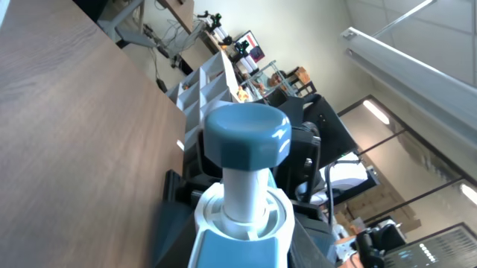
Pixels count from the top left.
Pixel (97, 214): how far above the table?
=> 0mm
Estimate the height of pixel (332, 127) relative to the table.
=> 379mm
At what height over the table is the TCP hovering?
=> 317mm
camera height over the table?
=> 361mm
